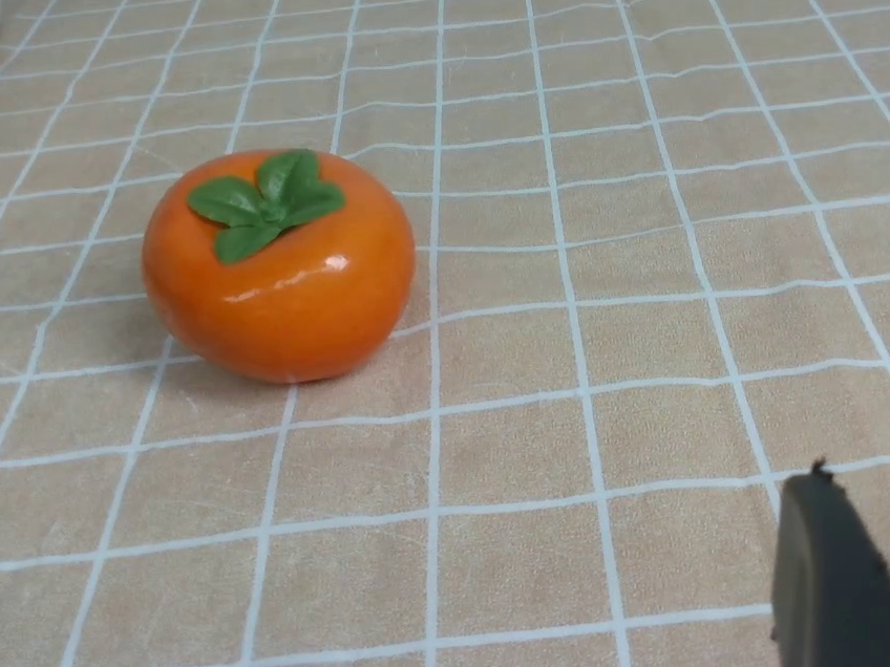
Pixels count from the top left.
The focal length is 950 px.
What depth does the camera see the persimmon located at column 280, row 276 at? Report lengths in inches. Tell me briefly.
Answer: From the lens, the persimmon located at column 280, row 276 is about 11.1 in away.
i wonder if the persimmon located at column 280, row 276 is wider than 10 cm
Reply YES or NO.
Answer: NO
